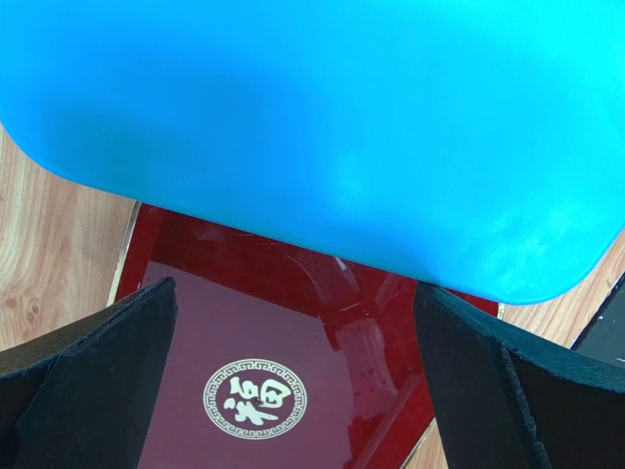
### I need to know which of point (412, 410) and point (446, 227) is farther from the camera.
It would be point (412, 410).

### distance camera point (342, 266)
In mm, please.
Approximately 198mm.

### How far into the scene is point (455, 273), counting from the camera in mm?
That's 129mm.

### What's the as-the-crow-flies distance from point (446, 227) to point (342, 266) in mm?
That's roughly 81mm.

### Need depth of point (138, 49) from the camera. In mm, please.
Maybe 99mm.

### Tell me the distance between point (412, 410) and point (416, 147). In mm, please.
Approximately 170mm.

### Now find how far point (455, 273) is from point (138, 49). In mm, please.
They're about 106mm apart.

